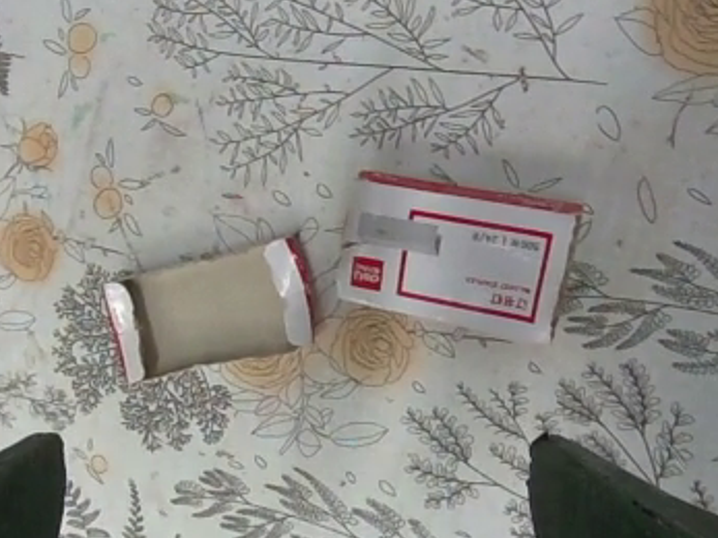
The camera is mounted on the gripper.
Along the direction of approach, how far does the box at 472,259 lie ahead of the tips? No need to be exact. -> 9cm.
pointing line of jaws within 4cm of the box at 472,259
Yes or no? -> No.
